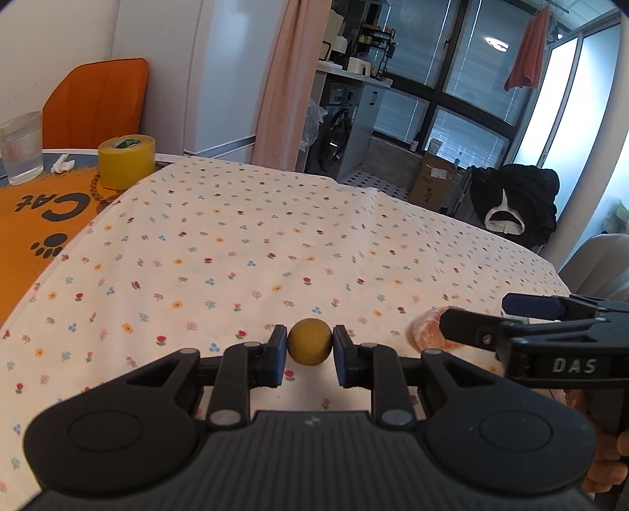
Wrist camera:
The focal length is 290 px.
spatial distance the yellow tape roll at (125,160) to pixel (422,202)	236.7 centimetres
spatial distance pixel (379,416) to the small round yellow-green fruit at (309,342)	8.0 centimetres
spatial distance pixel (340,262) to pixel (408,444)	21.8 centimetres
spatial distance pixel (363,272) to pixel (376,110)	246.3 centimetres
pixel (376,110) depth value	227.4 centimetres
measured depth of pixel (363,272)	27.5 centimetres
